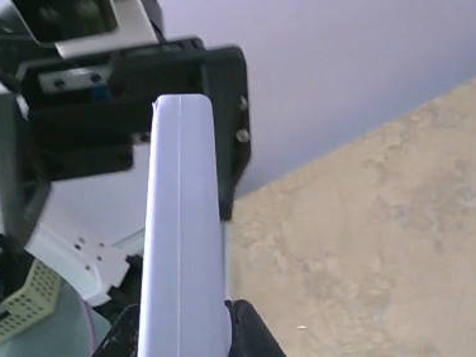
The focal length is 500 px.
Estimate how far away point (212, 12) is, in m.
0.742
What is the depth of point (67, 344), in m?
0.836
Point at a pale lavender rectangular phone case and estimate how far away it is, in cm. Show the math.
Position in the image: (184, 238)
Opposite edges: (142, 280), (224, 280)
Apparent size = 224 - 142 = 82 px
Real size ~ 1.2 cm
Depth = focal length * real size / apparent size = 500 * 1.2 / 82 = 7.3 cm
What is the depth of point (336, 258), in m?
0.617
